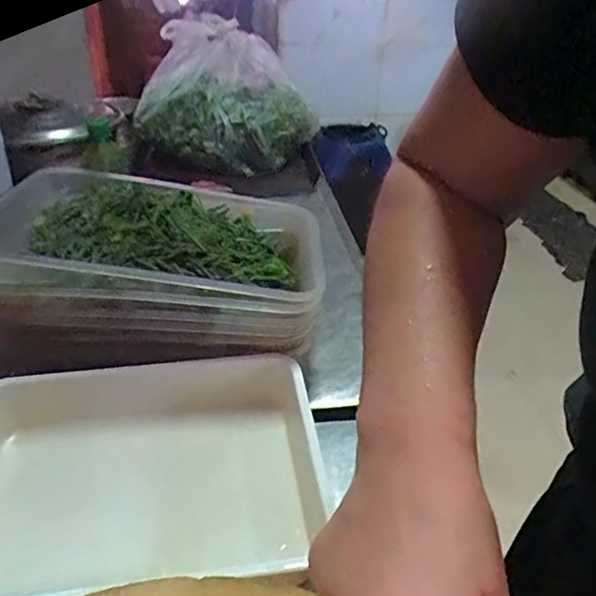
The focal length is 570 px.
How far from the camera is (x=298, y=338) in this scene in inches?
23.01

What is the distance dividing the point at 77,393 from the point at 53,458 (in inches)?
2.48

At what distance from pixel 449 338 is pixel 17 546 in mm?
399

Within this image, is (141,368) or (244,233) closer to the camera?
(141,368)

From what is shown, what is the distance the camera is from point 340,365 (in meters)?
0.66

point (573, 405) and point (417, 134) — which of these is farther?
point (573, 405)

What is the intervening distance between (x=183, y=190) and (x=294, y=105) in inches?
22.42

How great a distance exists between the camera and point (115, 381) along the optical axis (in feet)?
1.83

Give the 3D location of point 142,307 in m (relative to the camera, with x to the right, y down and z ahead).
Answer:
(-0.151, 0.009, 0.552)

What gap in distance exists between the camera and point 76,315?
1.823 feet

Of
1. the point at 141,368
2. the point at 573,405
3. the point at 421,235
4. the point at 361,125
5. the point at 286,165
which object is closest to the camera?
the point at 421,235

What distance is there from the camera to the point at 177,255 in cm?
58.2

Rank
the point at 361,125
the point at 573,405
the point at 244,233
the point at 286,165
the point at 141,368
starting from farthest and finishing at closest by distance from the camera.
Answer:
the point at 361,125
the point at 286,165
the point at 244,233
the point at 141,368
the point at 573,405

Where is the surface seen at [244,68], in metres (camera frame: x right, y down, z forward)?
(-0.112, -0.483, 1.204)

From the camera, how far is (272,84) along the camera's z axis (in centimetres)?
119.9

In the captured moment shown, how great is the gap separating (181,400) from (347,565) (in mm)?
353

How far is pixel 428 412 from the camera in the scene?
27.2 centimetres

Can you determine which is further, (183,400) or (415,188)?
(183,400)

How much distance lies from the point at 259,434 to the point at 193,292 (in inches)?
6.03

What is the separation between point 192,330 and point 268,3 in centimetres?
197.6

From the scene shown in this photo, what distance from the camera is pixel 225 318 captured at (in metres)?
0.56

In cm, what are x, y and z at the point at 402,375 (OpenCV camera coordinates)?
(5.3, 3.9, 29.0)

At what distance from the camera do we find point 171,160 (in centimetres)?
106.8
